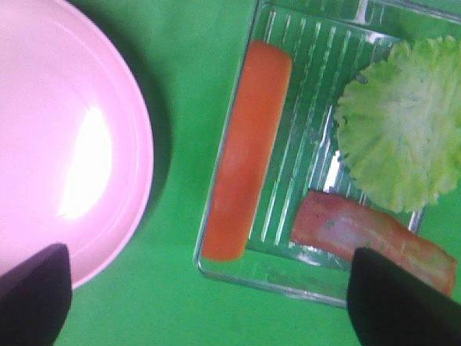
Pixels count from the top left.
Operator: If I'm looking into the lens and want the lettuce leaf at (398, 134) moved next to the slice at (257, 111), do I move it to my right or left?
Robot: Right.
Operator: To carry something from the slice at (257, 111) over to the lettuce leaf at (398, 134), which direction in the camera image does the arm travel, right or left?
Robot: Right.
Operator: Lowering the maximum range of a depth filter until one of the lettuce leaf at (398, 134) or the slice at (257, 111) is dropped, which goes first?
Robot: The lettuce leaf.
